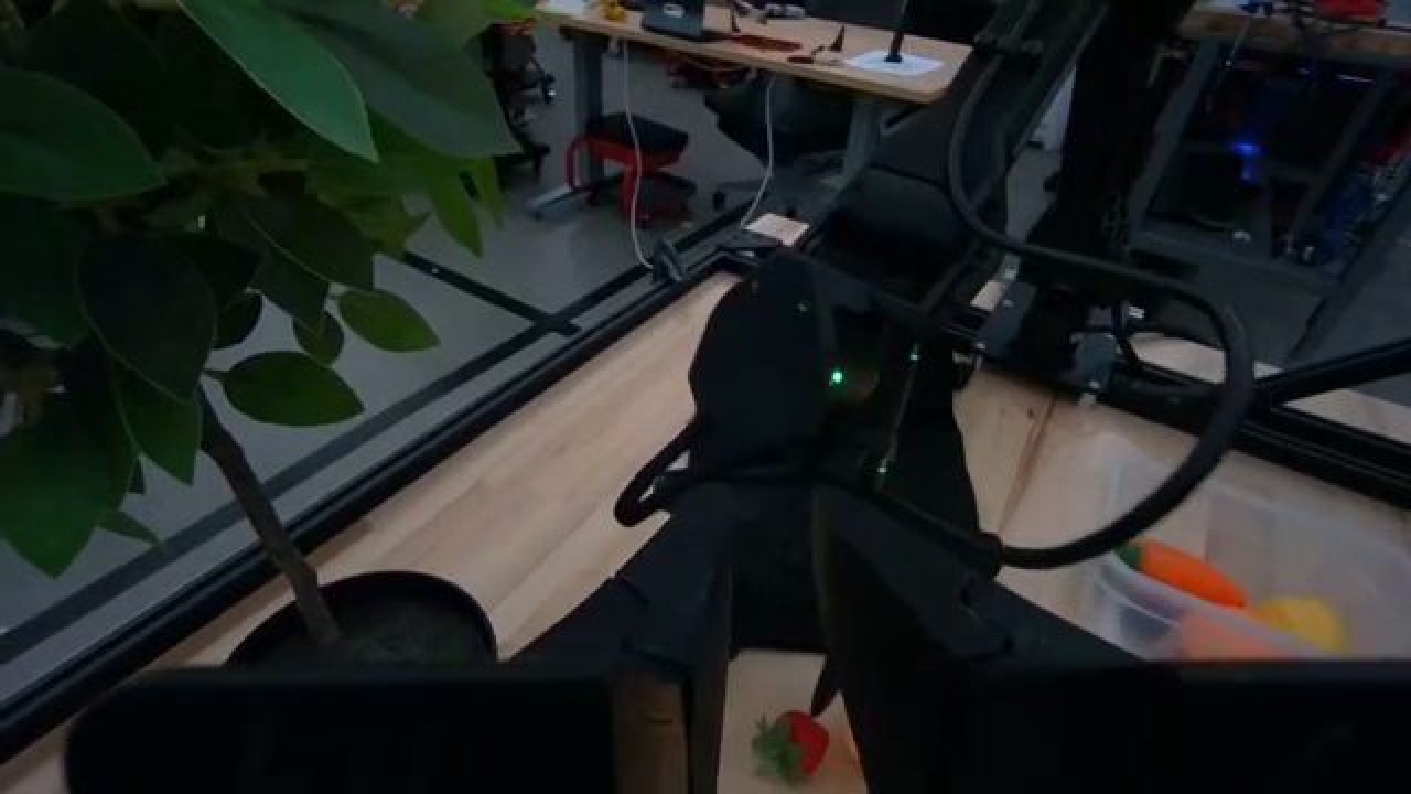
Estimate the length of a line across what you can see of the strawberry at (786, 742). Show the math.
Physical span ≈ 3.6 cm
Edge pixels: (760, 731), (820, 758)
Span in pixels = √((820 − 760)² + (758 − 731)²) = 66 px
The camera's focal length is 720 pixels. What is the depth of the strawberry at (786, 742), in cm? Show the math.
Distance = focal length × physical span ÷ span in pixels = 720 × 3.6 ÷ 66 = 39.3 cm
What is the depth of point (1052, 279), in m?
0.675
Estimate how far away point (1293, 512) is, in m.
0.575
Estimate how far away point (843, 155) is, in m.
2.799
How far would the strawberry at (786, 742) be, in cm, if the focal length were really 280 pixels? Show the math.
Distance = focal length × physical span ÷ span in pixels = 280 × 3.6 ÷ 66 = 15.3 cm
